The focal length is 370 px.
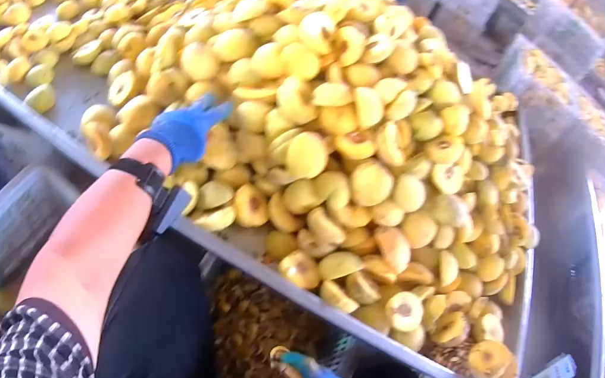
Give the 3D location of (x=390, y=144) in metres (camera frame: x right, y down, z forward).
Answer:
(0.139, -0.071, 0.564)

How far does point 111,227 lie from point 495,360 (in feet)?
1.996

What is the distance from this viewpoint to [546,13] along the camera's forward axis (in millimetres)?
2028

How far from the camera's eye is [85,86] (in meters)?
0.677

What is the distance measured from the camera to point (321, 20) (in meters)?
0.579

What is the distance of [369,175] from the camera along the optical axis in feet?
1.874

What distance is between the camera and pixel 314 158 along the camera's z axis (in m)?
0.556

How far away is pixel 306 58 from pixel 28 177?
0.652 metres

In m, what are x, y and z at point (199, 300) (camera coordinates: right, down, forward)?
(-0.154, 0.167, 0.516)

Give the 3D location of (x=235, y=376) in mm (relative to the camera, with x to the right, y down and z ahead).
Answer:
(-139, 400, 701)

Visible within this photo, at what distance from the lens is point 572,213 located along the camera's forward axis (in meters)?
1.312

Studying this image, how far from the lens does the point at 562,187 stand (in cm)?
135.9

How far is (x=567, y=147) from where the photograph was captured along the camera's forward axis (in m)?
1.290

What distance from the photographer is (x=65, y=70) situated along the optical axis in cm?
68.2
